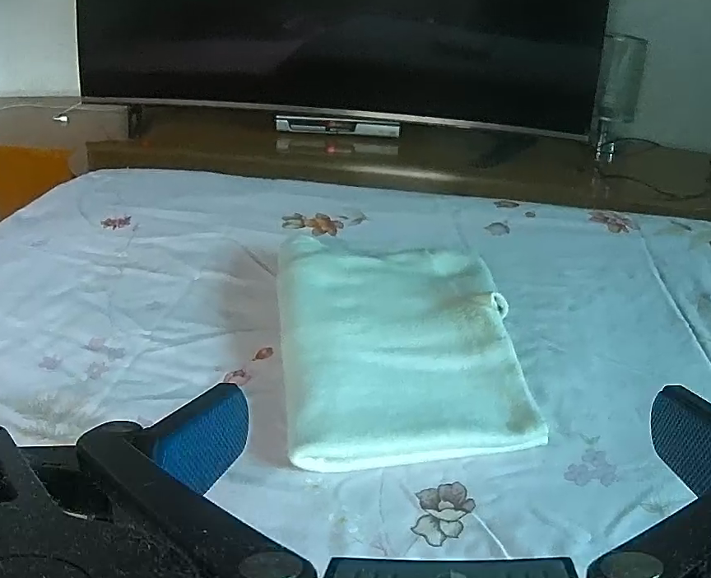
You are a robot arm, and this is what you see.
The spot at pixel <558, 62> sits 43.8 inches from the camera.
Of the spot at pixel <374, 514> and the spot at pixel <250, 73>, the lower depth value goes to the spot at pixel <374, 514>.
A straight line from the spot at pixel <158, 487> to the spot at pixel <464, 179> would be 43.4 inches long.
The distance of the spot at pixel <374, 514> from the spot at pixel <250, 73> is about 42.9 inches.
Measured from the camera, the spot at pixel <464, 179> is 44.6 inches away.
